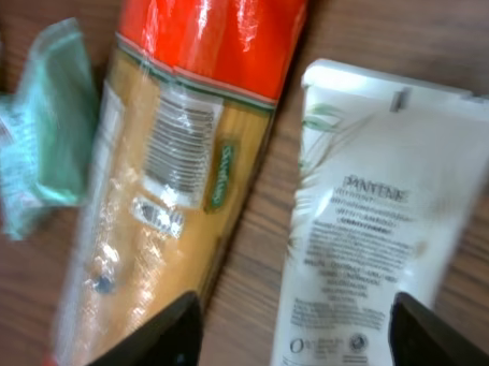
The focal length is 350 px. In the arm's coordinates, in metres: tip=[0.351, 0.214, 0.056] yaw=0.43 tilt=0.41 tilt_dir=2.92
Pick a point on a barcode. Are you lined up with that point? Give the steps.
Barcode: at (182, 140)
Spot straight below the gripper: (324, 265)
Gap right in the picture ~ -0.055 m
Gap up in the picture ~ 0.043 m
Picture right, in the arm's axes = (cos(yaw), sin(yaw)) = (cos(0.43), sin(0.43)) = (0.909, 0.417)
Picture up, in the arm's axes = (-sin(yaw), cos(yaw)) = (-0.417, 0.909)
Move = gap right * picture right + gap up * picture up = -0.055 * (0.909, 0.417) + 0.043 * (-0.417, 0.909) = (-0.068, 0.016) m
New position = tip + move = (0.351, 0.214) + (-0.068, 0.016) = (0.283, 0.230) m
Distance to move = sqrt((-0.068)**2 + 0.016**2) = 0.070 m
Lined up (within 0.02 m)? 0.070 >= 0.02, so no
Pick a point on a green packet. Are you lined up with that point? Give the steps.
Green packet: at (43, 118)
Spot straight below the gripper: (324, 265)
Gap right in the picture ~ -0.118 m
Gap up in the picture ~ 0.051 m
Picture right, in the arm's axes = (cos(yaw), sin(yaw)) = (cos(0.43), sin(0.43)) = (0.909, 0.417)
Picture up, in the arm's axes = (-sin(yaw), cos(yaw)) = (-0.417, 0.909)
Move = gap right * picture right + gap up * picture up = -0.118 * (0.909, 0.417) + 0.051 * (-0.417, 0.909) = (-0.129, -0.003) m
New position = tip + move = (0.351, 0.214) + (-0.129, -0.003) = (0.222, 0.211) m
Distance to move = sqrt((-0.129)**2 + (-0.003)**2) = 0.129 m
Lined up (within 0.02 m)? 0.129 >= 0.02, so no
